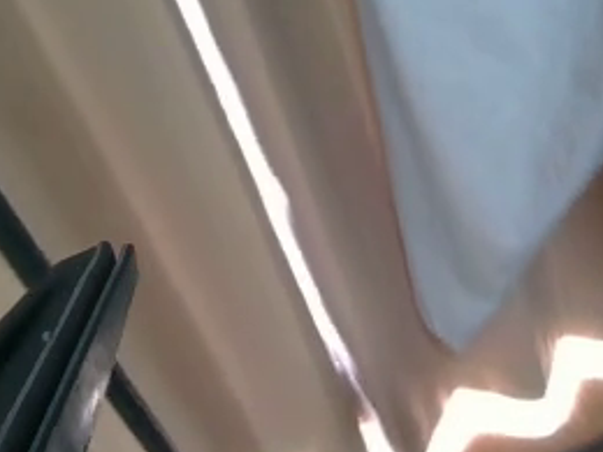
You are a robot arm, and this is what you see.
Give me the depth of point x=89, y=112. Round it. 59 cm
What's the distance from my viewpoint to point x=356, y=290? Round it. 74 cm
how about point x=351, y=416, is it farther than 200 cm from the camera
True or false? false
